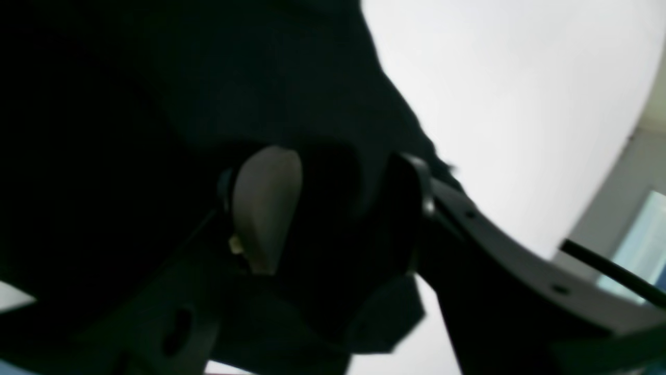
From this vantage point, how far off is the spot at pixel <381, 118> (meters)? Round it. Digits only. 0.16
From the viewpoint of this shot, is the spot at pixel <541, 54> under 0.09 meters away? No
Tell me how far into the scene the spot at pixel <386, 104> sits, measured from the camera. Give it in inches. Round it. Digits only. 6
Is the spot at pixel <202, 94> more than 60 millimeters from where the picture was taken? Yes
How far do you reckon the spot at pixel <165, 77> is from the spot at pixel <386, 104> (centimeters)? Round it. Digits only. 11
